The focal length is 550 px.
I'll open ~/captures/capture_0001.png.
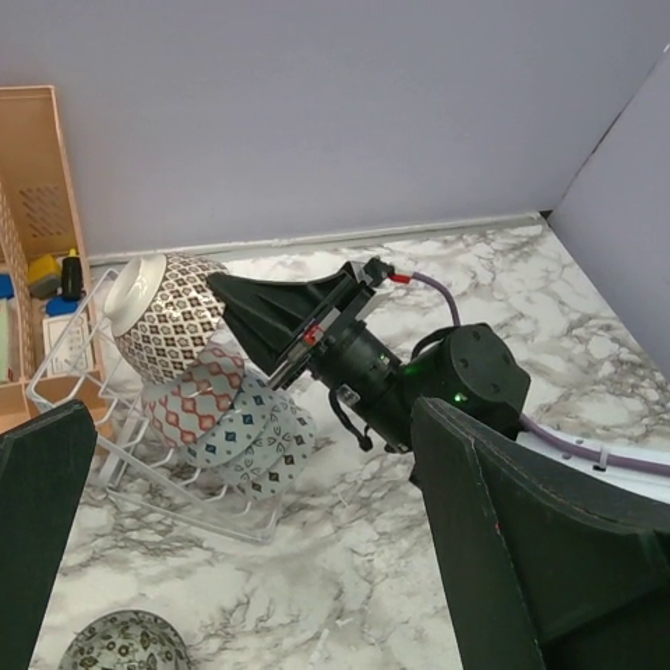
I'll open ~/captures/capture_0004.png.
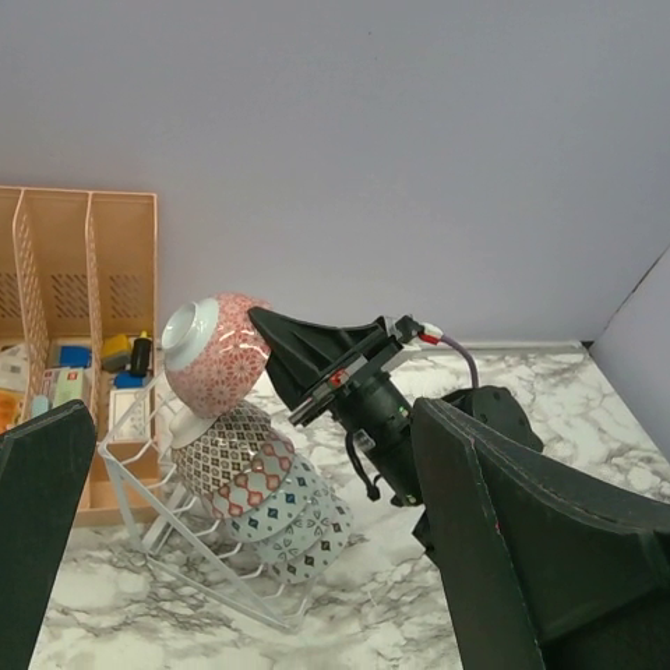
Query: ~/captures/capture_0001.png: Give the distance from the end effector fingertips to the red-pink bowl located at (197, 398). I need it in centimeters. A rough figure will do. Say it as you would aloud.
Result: thirty-five centimetres
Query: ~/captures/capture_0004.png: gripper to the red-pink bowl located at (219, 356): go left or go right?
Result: left
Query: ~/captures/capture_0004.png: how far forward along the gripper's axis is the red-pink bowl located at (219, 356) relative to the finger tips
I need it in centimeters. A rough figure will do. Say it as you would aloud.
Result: nineteen centimetres
